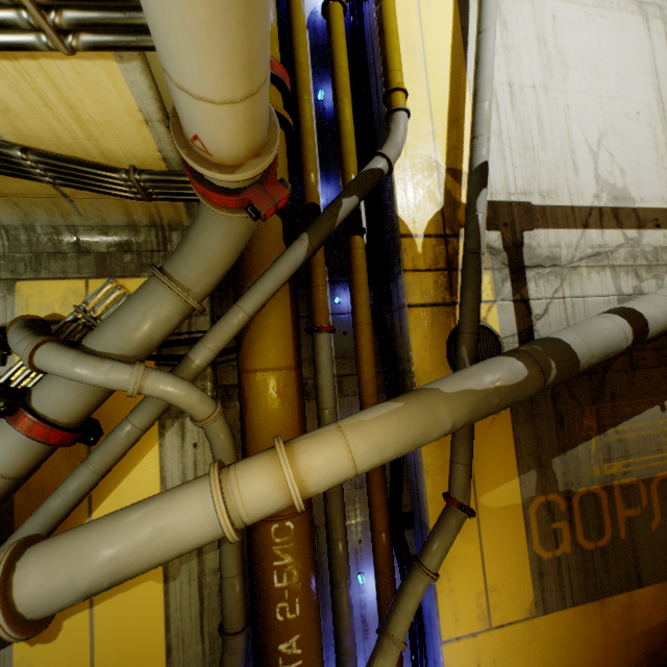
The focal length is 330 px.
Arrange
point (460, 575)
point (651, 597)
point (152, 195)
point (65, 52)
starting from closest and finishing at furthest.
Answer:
point (65, 52)
point (152, 195)
point (460, 575)
point (651, 597)

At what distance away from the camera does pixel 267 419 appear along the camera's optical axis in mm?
3561

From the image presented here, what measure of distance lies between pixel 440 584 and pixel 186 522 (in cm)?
327

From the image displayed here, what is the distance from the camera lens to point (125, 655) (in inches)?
130

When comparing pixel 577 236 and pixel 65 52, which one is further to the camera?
pixel 577 236

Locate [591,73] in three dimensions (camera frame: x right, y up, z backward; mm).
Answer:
(4178, 4212, -5402)

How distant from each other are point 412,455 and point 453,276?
2.45 m

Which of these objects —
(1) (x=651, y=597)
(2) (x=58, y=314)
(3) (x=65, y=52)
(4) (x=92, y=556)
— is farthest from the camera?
(1) (x=651, y=597)

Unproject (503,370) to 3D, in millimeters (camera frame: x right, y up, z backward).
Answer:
(1612, -350, -3154)

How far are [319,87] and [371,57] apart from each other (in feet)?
2.94

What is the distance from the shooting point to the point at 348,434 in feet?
9.20

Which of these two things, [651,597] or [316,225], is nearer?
[316,225]

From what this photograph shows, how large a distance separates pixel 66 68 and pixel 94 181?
110cm

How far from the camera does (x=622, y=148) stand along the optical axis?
17.6 feet

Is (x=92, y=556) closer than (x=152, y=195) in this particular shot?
Yes

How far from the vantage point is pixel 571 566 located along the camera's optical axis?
4387mm

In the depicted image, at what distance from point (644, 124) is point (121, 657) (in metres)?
10.1

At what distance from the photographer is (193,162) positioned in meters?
1.98

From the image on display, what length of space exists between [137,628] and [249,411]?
2381 mm

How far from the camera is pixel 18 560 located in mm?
2318

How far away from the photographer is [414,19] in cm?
481

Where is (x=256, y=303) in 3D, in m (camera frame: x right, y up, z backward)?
(-0.81, 0.32, -3.54)

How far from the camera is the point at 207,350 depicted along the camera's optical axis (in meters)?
3.38
